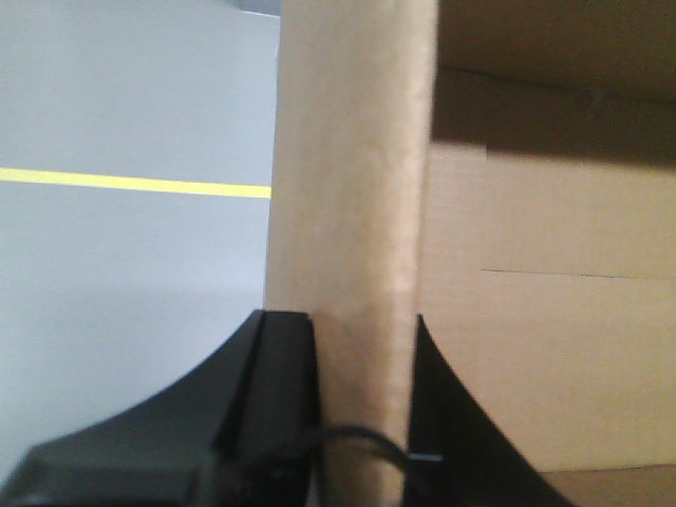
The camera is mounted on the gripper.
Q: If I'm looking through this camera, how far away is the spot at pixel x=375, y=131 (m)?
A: Maybe 0.087 metres.
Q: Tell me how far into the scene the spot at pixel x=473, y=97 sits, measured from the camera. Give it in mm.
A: Maybe 344 millimetres.
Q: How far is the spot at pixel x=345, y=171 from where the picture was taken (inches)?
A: 3.9 inches, roughly.
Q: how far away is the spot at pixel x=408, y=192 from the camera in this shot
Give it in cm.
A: Maybe 7.9 centimetres.
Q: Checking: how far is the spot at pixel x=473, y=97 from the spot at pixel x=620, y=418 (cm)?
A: Roughly 23.6 centimetres in a straight line.
